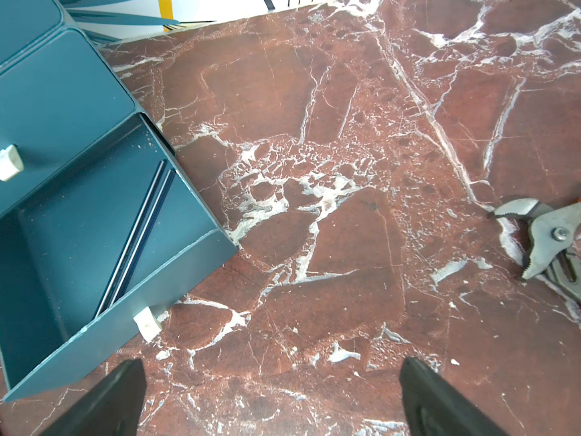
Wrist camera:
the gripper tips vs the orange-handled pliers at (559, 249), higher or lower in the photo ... lower
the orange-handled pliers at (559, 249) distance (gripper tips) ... 25.8 cm
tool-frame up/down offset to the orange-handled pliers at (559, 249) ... down: 2.7 cm
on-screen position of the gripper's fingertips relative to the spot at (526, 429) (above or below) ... above
